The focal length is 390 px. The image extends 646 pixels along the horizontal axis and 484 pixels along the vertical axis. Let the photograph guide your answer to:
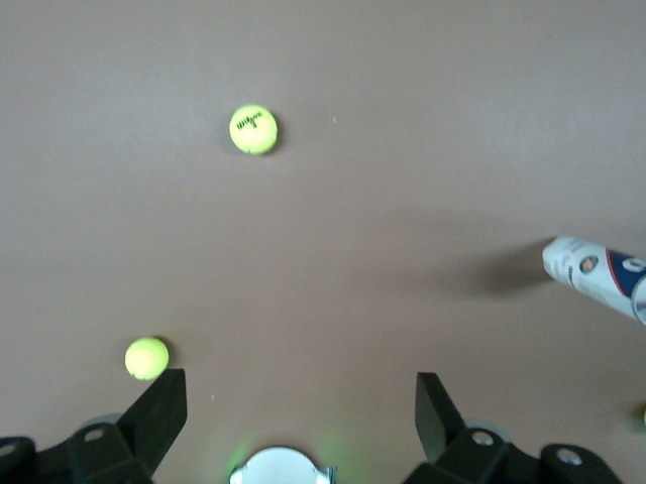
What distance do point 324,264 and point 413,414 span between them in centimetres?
33.1

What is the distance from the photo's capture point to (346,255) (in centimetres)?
65.7

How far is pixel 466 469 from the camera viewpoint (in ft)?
0.300

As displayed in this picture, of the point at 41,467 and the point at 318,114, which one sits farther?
the point at 318,114

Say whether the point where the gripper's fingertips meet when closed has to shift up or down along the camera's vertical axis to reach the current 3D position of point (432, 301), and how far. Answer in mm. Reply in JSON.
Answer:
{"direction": "down", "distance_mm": 34}

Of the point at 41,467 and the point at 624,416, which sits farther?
the point at 624,416

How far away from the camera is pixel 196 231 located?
648 mm

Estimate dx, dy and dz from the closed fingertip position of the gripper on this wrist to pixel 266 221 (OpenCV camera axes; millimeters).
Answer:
(-87, -103, 480)

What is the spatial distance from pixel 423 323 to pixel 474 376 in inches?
5.67

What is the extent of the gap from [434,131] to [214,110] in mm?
346

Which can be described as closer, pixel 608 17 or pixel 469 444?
pixel 469 444

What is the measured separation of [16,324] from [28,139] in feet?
1.056

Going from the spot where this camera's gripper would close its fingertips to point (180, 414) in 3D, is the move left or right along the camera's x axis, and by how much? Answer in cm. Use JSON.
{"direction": "left", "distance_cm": 4.5}

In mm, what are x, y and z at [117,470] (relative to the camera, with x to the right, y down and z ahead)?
(-45, 49, 84)

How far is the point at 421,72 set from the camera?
597 millimetres

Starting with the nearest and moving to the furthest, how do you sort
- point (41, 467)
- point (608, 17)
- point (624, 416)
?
point (41, 467), point (608, 17), point (624, 416)

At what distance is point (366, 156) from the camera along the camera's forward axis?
0.623m

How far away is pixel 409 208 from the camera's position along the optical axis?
0.641 m

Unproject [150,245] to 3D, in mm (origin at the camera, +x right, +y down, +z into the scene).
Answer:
(-294, -1, 653)

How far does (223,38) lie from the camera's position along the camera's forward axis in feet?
1.922

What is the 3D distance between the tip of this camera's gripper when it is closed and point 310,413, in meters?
0.609

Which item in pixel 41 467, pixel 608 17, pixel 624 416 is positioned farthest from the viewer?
pixel 624 416

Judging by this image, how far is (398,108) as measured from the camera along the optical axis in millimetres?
608

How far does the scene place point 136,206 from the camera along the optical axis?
2.097 ft

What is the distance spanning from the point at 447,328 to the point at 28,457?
2.167 feet

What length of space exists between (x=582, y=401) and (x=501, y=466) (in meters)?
0.790

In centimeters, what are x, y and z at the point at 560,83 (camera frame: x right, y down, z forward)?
(36.3, -25.3, 60.1)
